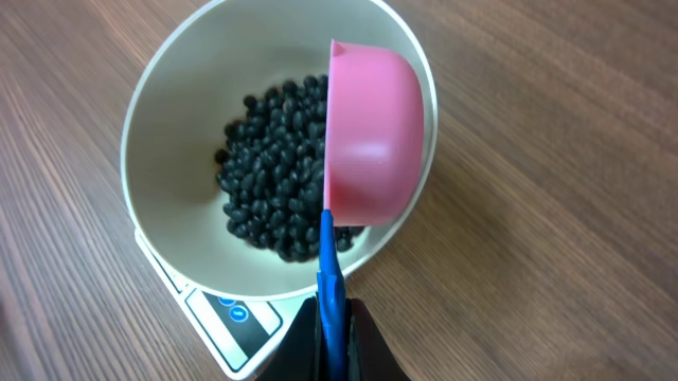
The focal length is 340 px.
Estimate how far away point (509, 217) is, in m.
0.224
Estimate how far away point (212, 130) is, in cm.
23.3
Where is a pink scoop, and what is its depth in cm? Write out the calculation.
Position in the image: (375, 104)
Edges: (370, 225), (379, 47)
Apparent size = √((379 - 370)² + (225 - 47)²) = 178 px
True size ≈ 7.0 cm
Depth = focal length · true size / apparent size = 340 · 7.0 / 178 = 13.4 cm
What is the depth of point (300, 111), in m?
0.214
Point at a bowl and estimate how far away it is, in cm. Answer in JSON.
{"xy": [248, 43], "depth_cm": 21.4}
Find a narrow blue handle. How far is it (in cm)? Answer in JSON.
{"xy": [331, 278], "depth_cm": 8.0}
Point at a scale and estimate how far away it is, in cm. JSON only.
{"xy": [241, 327], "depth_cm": 23.8}
